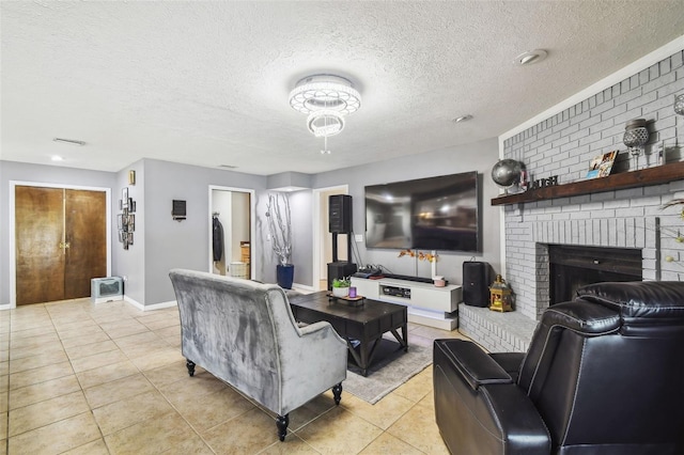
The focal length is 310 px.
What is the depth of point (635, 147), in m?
2.000
